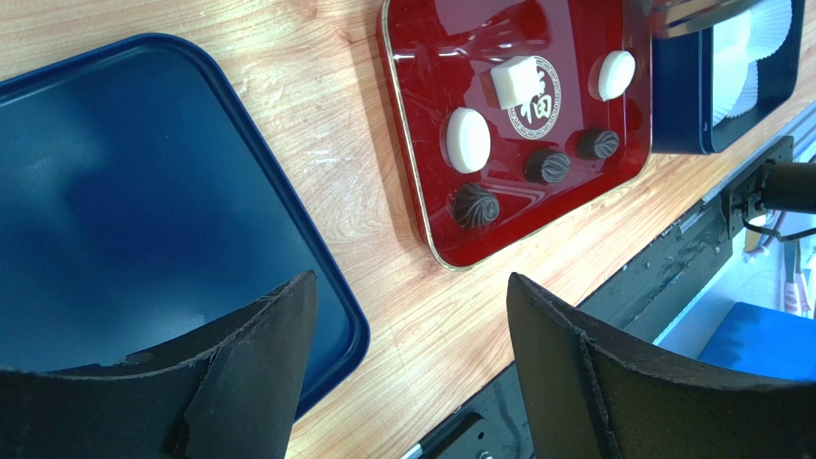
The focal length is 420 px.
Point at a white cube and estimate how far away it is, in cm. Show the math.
Pixel: (514, 81)
Endpoints: (512, 58), (525, 103)
Span in pixels = √((525 − 512)² + (103 − 58)²) = 47 px
Actual span ≈ 2.9 cm
Distance = focal length × actual span ÷ span in pixels = 420 × 2.9 ÷ 47 = 25.9 cm
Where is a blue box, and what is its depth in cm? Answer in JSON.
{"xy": [681, 96], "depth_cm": 32.5}
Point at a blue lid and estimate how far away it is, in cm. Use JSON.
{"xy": [124, 191], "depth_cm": 16.8}
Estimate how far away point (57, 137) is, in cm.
15.3
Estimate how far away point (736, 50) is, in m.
0.372
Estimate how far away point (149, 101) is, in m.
0.167
